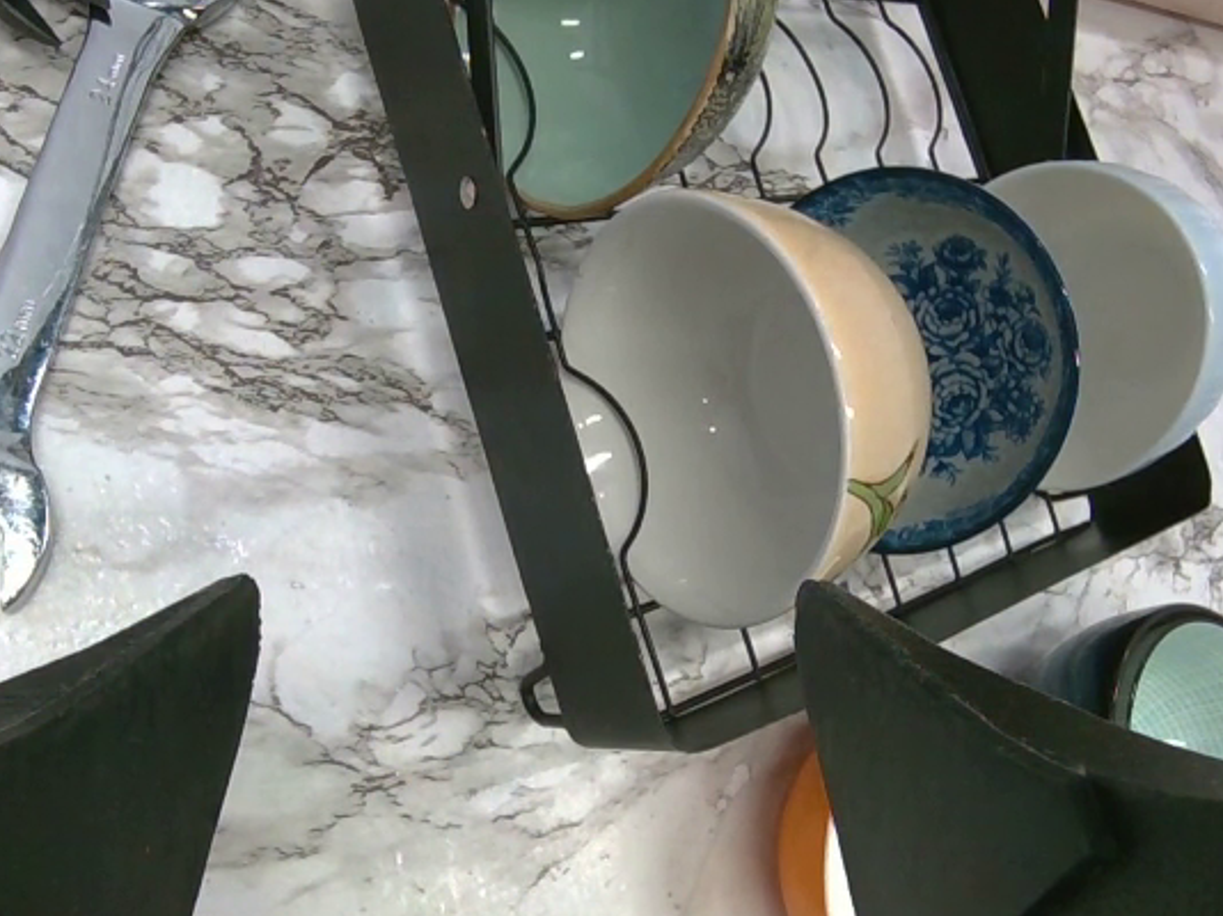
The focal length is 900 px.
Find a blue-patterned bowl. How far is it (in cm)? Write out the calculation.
Position in the image: (979, 280)
Opposite edges: (911, 167), (996, 521)
Span in the image = √((996 − 911)² + (521 − 167)²) = 364 px
Actual span ≈ 11.0 cm
Distance from the camera = focal length × actual span ÷ span in the image = 900 × 11.0 ÷ 364 = 27.2 cm
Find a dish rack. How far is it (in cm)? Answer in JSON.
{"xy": [937, 1], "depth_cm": 40.6}
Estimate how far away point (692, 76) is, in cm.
22.8
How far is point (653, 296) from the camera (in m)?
0.251
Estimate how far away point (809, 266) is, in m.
0.200
